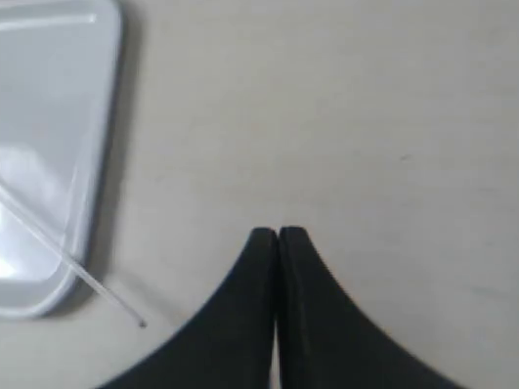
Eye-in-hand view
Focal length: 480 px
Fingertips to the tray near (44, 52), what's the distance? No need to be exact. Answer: Distance is 24 cm.
